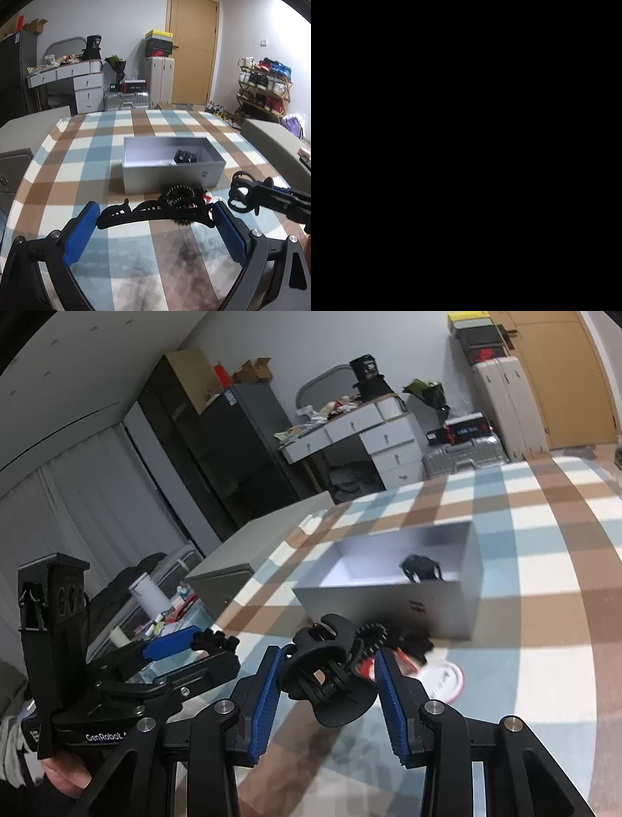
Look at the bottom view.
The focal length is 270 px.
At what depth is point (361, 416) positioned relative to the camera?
1.542 m

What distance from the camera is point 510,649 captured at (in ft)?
0.530

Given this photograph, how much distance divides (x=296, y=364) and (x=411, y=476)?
1.413 m

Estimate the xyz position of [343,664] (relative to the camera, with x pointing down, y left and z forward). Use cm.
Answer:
(4.3, -1.4, 11.2)

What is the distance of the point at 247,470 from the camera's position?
2.207 metres

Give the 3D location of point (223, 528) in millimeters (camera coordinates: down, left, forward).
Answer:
(-400, 969, 2915)

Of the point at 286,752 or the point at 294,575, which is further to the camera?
the point at 294,575

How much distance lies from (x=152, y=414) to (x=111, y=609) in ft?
7.112

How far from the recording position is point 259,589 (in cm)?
53.0

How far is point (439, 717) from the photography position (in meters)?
0.064

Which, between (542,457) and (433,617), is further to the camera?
(542,457)

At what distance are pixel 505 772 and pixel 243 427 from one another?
2.299 meters

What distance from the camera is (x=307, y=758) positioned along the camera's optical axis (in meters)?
0.176

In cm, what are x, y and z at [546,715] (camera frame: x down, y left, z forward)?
(9.4, -14.9, 10.3)

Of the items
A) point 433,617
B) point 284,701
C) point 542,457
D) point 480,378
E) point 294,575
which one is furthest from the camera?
point 480,378

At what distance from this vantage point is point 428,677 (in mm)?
184

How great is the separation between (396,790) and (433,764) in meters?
0.121

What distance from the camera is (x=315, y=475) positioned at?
2.178 m

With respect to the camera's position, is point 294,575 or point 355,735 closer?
point 355,735

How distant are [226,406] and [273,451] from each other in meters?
0.584

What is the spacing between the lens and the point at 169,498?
9.759 feet

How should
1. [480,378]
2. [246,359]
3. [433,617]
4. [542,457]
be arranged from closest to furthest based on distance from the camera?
[433,617] → [542,457] → [480,378] → [246,359]

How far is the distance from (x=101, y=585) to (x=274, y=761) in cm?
332.4
